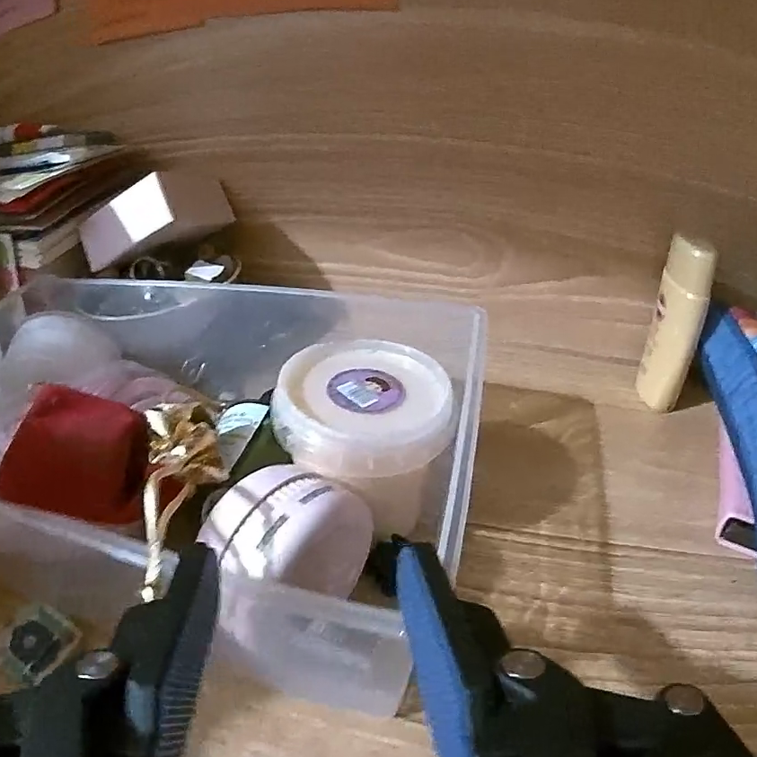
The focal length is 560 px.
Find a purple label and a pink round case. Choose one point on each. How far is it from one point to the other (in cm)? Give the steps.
Purple label: at (364, 401), depth ≈ 20.0 cm
Pink round case: at (286, 523), depth ≈ 15.8 cm
Difference across the image ≈ 4.5 cm
Depth difference = 20.0 − 15.8 = 4.2 cm
Straight-line distance = √(difference across the image² + depth difference²) = √(4.5² + 4.2²) = 6.2 cm
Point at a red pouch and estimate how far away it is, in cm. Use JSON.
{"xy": [74, 450], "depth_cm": 17.2}
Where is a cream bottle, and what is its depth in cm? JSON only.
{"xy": [678, 321], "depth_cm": 24.3}
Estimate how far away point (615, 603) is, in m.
0.192
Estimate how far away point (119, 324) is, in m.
0.303
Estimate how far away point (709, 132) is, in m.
0.215
